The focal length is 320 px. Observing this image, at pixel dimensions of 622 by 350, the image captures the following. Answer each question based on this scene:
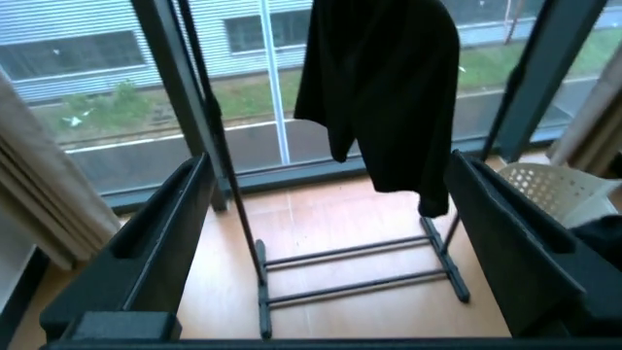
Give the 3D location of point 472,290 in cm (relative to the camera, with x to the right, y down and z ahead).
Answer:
(63.1, 44.6, 121.8)

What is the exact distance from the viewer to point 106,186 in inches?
58.06

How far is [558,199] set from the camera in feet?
4.108

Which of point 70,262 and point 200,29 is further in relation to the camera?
point 70,262

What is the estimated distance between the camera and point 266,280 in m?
1.259

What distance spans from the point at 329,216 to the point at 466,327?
2.192 ft

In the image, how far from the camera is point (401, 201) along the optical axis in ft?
4.854

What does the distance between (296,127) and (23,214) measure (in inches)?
43.62

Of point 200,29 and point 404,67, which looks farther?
point 200,29

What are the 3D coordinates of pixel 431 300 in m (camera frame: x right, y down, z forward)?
(0.458, 0.475, 1.191)

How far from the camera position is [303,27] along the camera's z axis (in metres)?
1.138

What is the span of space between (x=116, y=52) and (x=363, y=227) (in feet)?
3.796

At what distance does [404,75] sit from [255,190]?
41.81 inches

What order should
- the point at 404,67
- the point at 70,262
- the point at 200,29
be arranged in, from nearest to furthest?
the point at 404,67, the point at 200,29, the point at 70,262

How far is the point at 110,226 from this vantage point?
1359mm

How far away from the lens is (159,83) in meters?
1.185

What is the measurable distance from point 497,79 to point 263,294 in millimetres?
1380

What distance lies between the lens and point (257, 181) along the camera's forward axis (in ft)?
5.013

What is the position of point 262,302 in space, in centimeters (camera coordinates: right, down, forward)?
(-17.2, 47.2, 116.9)

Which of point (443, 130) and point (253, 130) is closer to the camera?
point (443, 130)

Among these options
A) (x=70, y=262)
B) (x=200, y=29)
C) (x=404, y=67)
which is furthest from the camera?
(x=70, y=262)

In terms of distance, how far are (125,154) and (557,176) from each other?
5.792 feet

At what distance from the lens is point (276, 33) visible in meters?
1.138
